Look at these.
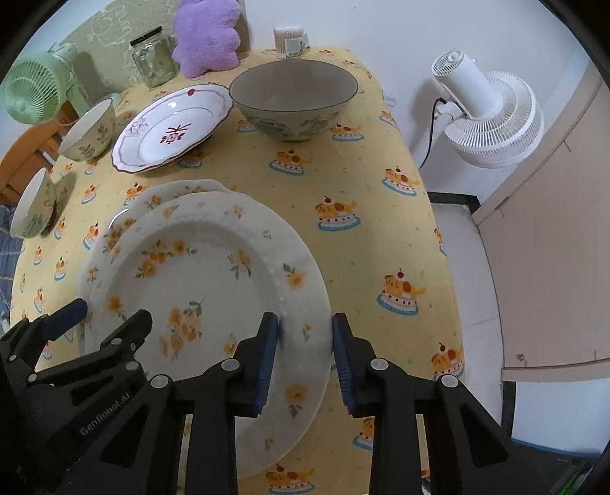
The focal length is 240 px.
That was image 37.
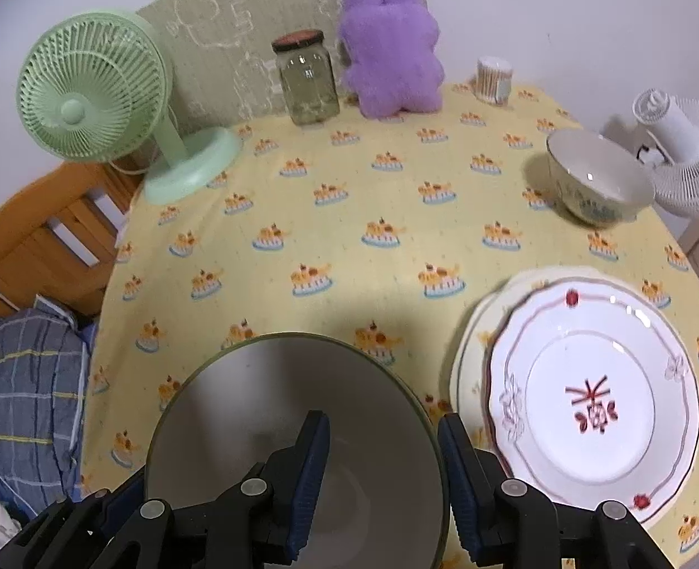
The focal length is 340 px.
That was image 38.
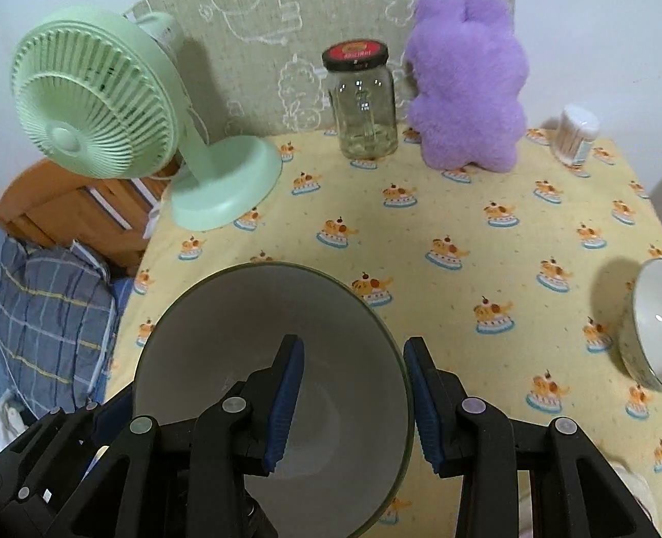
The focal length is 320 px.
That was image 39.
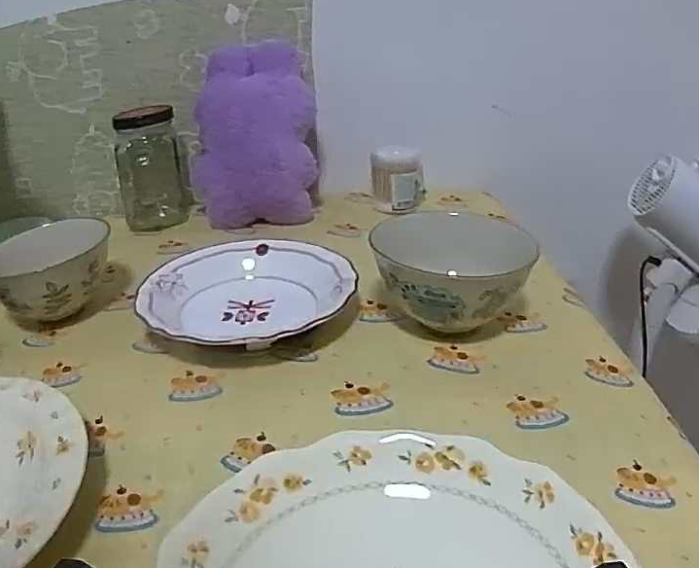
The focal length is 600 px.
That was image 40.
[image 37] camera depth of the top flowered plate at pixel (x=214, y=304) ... 14.7 cm.
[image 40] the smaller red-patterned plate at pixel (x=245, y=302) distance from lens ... 49.8 cm.
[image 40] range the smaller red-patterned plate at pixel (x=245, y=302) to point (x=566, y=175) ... 52.2 cm.
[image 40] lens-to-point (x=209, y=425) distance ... 36.4 cm.
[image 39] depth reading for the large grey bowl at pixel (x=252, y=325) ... 15.0 cm.
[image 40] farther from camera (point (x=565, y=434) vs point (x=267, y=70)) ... Point (x=267, y=70).
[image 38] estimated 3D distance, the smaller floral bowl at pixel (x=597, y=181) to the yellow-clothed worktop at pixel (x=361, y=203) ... 26.9 cm.
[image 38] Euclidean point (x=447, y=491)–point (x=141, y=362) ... 31.9 cm.
